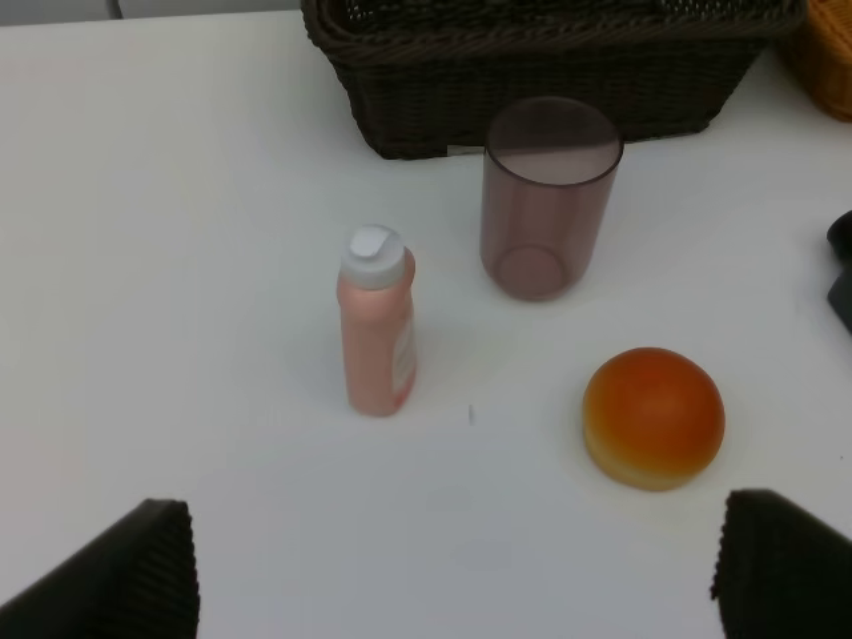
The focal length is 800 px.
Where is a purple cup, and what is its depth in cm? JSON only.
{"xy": [547, 201], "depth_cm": 38.7}
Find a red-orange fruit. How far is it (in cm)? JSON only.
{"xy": [654, 417], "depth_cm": 36.9}
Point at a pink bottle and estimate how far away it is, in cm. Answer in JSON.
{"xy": [377, 326], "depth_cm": 35.3}
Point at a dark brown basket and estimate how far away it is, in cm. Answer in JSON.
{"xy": [531, 80], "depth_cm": 48.4}
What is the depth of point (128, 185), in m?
0.510
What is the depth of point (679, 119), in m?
0.534
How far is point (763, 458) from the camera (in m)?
0.410
